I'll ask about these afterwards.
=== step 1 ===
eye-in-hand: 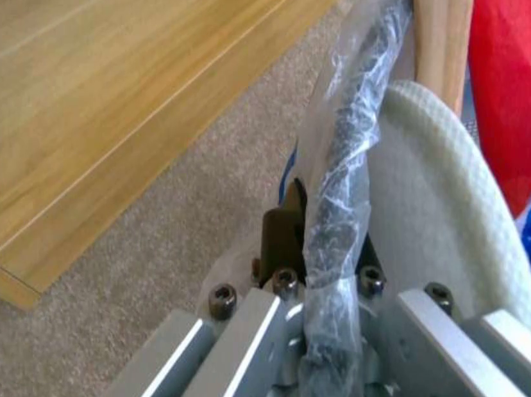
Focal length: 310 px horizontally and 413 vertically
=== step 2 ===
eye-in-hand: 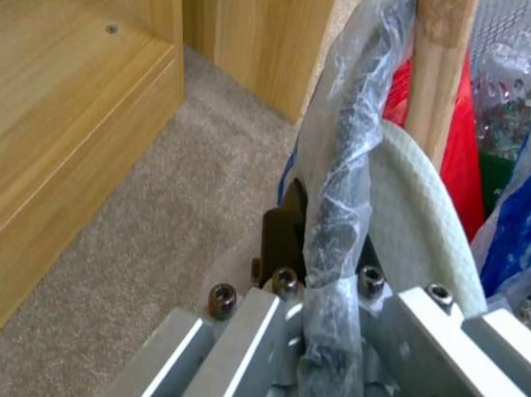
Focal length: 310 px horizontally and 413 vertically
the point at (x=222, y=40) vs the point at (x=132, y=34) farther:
point at (x=222, y=40)
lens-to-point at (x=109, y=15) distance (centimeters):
40.4
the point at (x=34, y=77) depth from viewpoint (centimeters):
34.3
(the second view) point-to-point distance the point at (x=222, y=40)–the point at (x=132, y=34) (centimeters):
14.3
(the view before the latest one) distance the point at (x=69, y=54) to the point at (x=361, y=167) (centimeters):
30.8
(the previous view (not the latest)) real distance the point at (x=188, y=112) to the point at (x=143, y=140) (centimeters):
6.2
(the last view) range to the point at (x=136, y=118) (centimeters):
39.5
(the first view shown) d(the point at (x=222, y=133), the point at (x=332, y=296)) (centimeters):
34.3
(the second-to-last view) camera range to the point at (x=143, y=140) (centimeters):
31.2
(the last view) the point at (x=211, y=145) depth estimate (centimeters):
46.8
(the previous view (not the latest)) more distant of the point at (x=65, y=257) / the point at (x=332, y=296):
point at (x=65, y=257)
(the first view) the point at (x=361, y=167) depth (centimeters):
11.1
